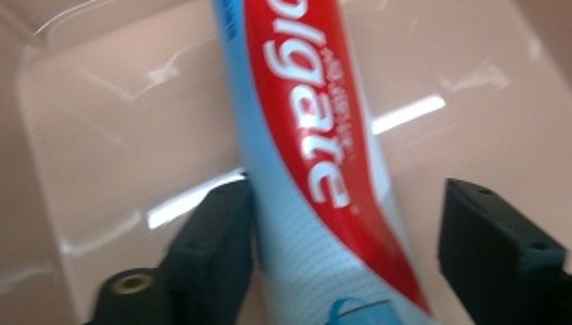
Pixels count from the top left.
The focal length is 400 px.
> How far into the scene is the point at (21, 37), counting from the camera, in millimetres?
147mm
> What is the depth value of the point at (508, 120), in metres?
0.131m
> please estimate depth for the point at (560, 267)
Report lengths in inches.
2.4in
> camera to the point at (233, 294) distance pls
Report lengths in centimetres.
8.0cm
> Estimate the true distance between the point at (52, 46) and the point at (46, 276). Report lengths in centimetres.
8.2cm
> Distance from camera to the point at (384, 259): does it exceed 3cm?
yes
